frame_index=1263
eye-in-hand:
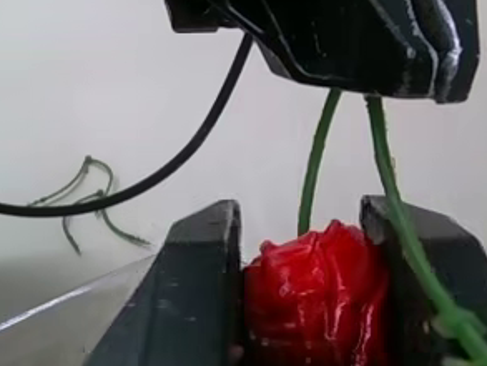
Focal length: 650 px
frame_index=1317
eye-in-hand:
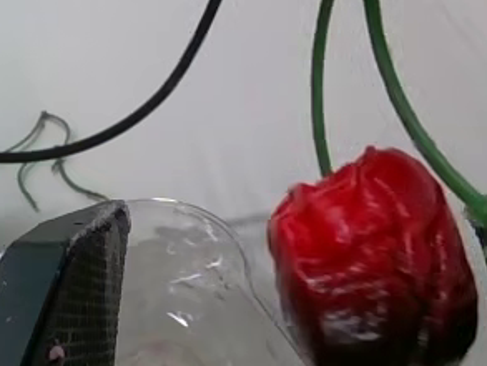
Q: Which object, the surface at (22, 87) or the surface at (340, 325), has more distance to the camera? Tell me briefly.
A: The surface at (22, 87) is the farther one.
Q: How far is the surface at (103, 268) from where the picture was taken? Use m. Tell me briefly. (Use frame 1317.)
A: Estimated at 0.086 m.
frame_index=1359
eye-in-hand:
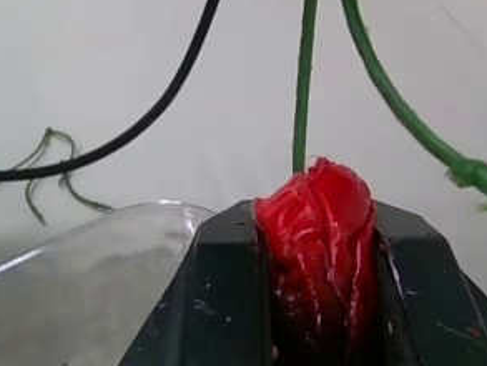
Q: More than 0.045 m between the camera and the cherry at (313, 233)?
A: yes
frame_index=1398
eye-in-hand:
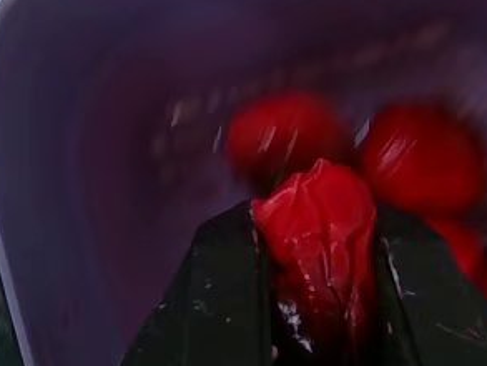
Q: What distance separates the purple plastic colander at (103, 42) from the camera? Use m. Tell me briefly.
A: Roughly 0.130 m.
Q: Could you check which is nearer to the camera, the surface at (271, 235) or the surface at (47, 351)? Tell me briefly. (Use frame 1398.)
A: Pretty sure it's the surface at (271, 235).
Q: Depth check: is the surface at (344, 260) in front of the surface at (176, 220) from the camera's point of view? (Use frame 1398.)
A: yes
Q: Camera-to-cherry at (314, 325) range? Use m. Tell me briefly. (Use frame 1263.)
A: Somewhere near 0.073 m.
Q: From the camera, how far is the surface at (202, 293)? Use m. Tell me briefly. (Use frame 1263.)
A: Maybe 0.068 m.
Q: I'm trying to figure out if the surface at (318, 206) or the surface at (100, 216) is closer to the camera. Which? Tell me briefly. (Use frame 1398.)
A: Closer: the surface at (318, 206)
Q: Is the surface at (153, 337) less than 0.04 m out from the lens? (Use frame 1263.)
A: no
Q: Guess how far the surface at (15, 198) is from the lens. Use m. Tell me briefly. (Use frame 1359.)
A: Its depth is about 0.351 m.
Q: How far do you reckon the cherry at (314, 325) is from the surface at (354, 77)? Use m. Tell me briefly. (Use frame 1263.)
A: About 0.028 m.
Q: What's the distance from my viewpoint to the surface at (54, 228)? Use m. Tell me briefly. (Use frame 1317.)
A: The depth is 0.084 m.
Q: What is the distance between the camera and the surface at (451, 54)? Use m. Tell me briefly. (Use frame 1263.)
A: Maybe 0.067 m.
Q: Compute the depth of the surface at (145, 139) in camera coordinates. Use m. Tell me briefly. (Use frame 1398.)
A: The surface at (145, 139) sits about 0.160 m away.
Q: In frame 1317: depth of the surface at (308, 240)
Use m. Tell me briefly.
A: Estimated at 0.081 m.
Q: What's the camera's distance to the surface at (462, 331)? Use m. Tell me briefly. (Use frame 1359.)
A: Roughly 0.064 m from the viewpoint.
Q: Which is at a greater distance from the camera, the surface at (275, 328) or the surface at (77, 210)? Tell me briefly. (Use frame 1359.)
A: The surface at (77, 210) sits farther back.
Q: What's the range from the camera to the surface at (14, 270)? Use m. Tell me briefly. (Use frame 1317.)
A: 0.073 m.
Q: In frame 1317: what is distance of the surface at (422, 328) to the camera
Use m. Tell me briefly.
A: It's about 0.074 m away.
